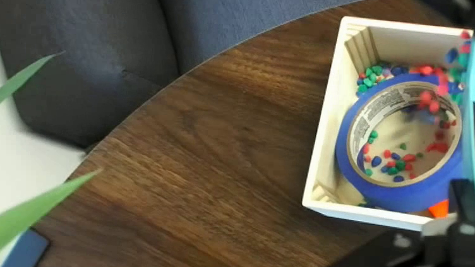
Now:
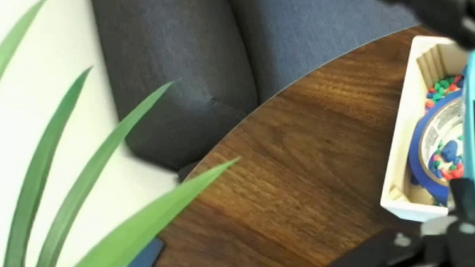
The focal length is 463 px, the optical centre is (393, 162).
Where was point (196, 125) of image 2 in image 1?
[105, 99]
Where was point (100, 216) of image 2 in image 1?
out of view
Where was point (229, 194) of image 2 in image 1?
[129, 186]
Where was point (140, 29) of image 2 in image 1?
out of view
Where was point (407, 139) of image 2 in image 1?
[334, 130]
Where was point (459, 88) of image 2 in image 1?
[393, 76]
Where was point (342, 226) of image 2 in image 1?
[261, 224]
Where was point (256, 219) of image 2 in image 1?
[162, 215]
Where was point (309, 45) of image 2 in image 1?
[236, 16]
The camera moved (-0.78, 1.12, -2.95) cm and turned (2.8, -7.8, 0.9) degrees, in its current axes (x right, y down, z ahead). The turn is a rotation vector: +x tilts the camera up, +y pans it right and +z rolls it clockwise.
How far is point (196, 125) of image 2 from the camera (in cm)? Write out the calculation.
Match in image 1: (105, 99)
Lens distortion: small
Corrected for the turn = (105, 99) rotated by (-2.8, 7.8, -0.9) degrees = (187, 129)
Shift in x = 187 - 196 = -9 px, too small to triangulate
Depth ≈ 106.9 cm
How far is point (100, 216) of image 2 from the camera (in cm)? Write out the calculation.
Match in image 1: out of view, so can't triangulate
Depth ≈ 97.0 cm
